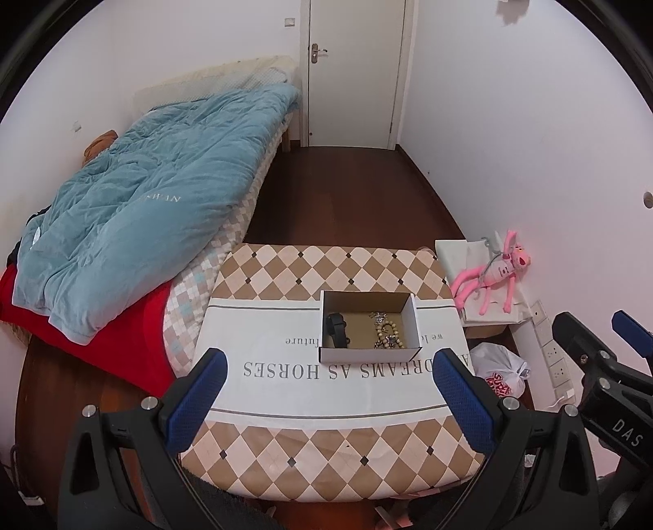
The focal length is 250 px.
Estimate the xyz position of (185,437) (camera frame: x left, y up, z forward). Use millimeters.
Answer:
(51, -57, 65)

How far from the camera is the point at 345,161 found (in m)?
2.009

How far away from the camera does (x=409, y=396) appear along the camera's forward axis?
0.413 m

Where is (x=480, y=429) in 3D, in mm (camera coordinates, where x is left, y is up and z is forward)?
(-53, -53, 63)

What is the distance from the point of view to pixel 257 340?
1.569ft

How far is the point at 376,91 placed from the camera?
5.819 ft

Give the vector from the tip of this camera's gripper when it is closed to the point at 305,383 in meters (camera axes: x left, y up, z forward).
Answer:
(0.042, -0.159, 0.298)

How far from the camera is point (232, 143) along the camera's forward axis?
2.447ft

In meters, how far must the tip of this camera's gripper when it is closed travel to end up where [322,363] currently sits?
0.349

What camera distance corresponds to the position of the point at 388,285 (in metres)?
0.581

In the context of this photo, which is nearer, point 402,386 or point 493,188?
point 402,386

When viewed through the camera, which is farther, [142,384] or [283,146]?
[283,146]

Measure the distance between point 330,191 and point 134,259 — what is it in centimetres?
143.6

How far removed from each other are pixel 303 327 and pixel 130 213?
0.497 metres

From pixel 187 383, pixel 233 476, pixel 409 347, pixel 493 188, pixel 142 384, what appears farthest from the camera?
pixel 493 188

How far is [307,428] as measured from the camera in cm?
37.3

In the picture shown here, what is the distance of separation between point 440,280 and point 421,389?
11.52 inches

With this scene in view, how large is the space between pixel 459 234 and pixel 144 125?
91.11 inches

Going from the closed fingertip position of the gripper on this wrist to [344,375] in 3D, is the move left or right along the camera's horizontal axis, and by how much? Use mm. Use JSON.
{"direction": "right", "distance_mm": 31}

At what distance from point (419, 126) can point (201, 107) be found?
1.721 meters

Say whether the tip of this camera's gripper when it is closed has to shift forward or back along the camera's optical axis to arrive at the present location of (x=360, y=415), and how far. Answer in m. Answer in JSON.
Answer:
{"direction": "forward", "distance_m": 0.260}

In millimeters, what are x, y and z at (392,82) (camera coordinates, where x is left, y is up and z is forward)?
(-578, 1756, 1701)

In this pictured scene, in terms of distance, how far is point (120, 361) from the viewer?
47.4 cm

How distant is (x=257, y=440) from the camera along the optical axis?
35.1cm

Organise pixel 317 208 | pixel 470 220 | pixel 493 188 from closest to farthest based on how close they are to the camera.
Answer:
pixel 493 188
pixel 470 220
pixel 317 208

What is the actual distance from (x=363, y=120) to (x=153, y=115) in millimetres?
1858

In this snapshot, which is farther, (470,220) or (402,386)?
(470,220)
